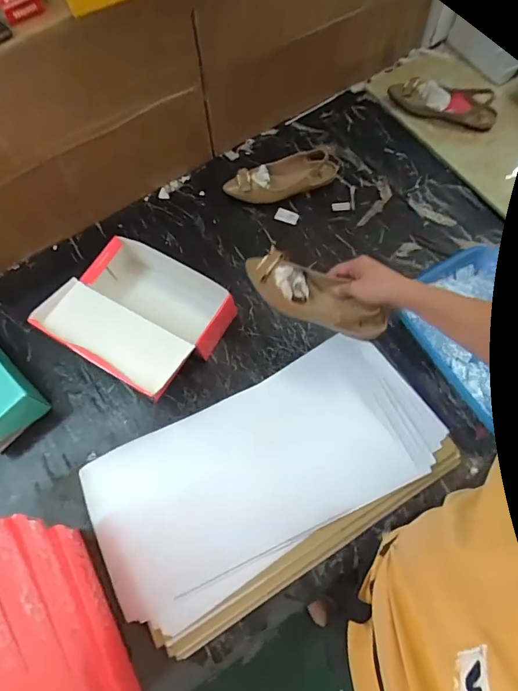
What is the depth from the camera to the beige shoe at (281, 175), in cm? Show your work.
Edge pixels: (224, 193), (338, 161)
Actual size across the view ~ 27.4 cm
Size in the image = sqrt((338 - 224)**2 + (193 - 161)**2) = 118 px
Focal length ~ 440 px
Depth = focal length * actual size / size in the image = 440 * 27.4 / 118 = 102.2 cm
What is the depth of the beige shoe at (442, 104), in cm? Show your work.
Edge pixels: (388, 94), (496, 112)
Actual size across the view ~ 26.5 cm
Size in the image = sqrt((496 - 388)**2 + (112 - 94)**2) = 109 px
Depth = focal length * actual size / size in the image = 440 * 26.5 / 109 = 107.0 cm
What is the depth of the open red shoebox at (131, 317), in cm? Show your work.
Edge pixels: (73, 278), (204, 358)
Actual size across the view ~ 30.2 cm
Size in the image = sqrt((204 - 73)**2 + (358 - 278)**2) = 153 px
Depth = focal length * actual size / size in the image = 440 * 30.2 / 153 = 86.8 cm
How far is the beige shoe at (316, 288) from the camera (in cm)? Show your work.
Edge pixels: (245, 263), (383, 332)
Actual size across the view ~ 25.5 cm
Size in the image = sqrt((383 - 245)**2 + (332 - 263)**2) = 154 px
Depth = focal length * actual size / size in the image = 440 * 25.5 / 154 = 72.9 cm
